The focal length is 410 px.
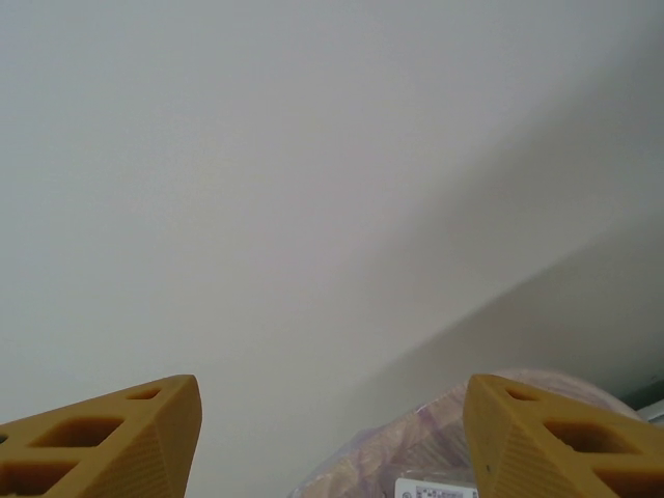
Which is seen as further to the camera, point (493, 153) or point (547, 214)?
point (547, 214)

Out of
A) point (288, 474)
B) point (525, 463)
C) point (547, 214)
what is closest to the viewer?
point (525, 463)

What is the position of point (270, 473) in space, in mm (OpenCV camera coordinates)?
(-88, 338, 605)

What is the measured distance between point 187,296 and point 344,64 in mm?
287

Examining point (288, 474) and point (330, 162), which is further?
point (288, 474)

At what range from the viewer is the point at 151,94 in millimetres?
341

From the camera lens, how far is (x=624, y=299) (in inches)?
17.21

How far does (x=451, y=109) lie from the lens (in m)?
0.34

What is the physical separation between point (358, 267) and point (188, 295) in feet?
0.61

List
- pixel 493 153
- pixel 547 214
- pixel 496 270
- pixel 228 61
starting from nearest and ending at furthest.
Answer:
pixel 228 61 < pixel 493 153 < pixel 547 214 < pixel 496 270

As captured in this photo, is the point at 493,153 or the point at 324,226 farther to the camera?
the point at 324,226

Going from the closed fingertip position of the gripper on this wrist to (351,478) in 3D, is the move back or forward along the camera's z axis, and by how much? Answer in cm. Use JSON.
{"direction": "forward", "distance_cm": 17.8}

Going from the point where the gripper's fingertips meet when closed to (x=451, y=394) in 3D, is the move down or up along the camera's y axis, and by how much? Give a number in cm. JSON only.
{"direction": "down", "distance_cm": 5.8}

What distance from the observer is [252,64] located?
0.33m

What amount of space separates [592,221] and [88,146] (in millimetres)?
477

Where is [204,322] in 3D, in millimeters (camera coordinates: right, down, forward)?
(-141, 86, 462)

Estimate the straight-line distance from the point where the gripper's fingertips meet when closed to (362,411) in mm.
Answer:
477

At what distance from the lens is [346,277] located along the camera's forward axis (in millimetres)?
429

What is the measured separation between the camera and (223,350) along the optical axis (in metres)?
0.48

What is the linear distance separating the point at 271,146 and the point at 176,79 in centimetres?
9.3

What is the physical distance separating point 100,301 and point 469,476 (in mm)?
403

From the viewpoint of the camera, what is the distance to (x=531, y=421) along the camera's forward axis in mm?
69

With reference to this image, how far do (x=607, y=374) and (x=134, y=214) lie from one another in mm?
567

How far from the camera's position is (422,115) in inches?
13.59

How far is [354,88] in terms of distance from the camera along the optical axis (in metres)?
0.34

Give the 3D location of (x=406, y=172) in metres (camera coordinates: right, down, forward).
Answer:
(0.070, -0.067, 0.371)

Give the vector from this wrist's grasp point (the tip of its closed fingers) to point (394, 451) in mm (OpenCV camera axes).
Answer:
(42, 100, 172)
